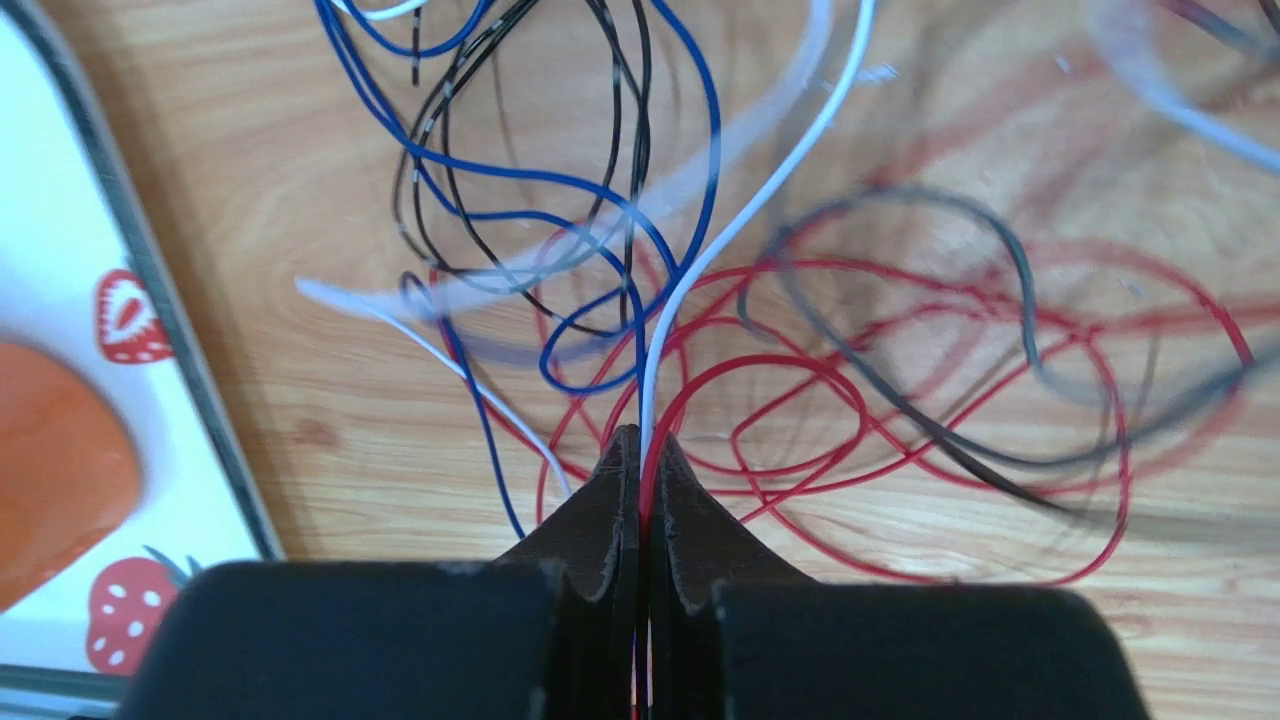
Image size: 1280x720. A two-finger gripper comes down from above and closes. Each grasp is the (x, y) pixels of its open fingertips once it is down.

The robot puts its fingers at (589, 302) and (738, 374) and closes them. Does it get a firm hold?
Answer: Yes

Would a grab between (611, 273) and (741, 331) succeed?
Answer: Yes

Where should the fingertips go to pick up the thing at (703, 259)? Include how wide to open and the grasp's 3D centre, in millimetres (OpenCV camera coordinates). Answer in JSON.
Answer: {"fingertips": [[628, 285], [719, 327]], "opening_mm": 26, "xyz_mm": [6, -16, 170]}

